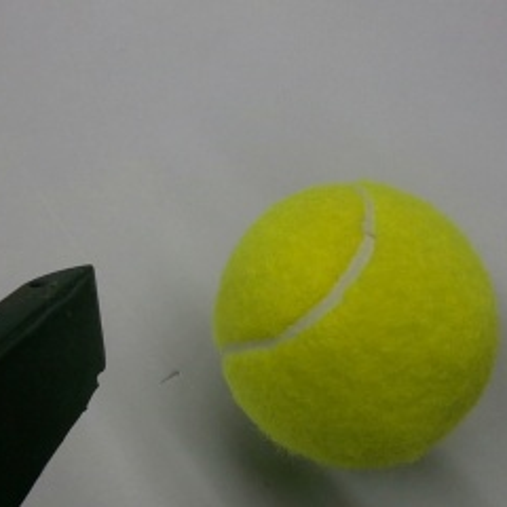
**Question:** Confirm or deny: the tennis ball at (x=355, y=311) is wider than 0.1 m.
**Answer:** no

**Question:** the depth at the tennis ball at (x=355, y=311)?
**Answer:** approximately 83 mm

